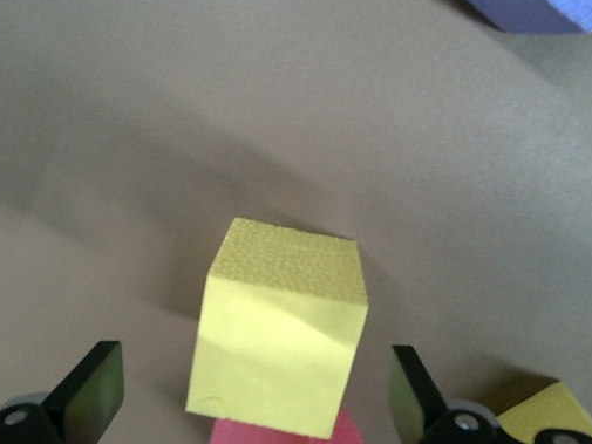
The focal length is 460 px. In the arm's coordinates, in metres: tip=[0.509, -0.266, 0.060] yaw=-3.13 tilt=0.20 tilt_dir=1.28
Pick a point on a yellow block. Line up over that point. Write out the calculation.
Yellow block: pixel (285, 296)
Where the gripper would land: (258, 355)
Gap right in the image ≈ 0.010 m
Gap up in the image ≈ 0.025 m
Image right, in the arm's axes = (cos(yaw), sin(yaw)) = (cos(-3.13), sin(-3.13)) = (-1.000, -0.012)
Image up, in the arm's axes = (-sin(yaw), cos(yaw)) = (0.012, -1.000)
Move = gap right × image right + gap up × image up = 0.010 × (-1.000, -0.012) + 0.025 × (0.012, -1.000) = (-0.010, -0.025) m
New position = tip + move = (0.509, -0.266) + (-0.010, -0.025) = (0.499, -0.291) m
Distance to move = √((-0.010)² + (-0.025)²) = 0.027 m
Lined up before moving (within 0.02 m)? 0.027 ≥ 0.02, so no
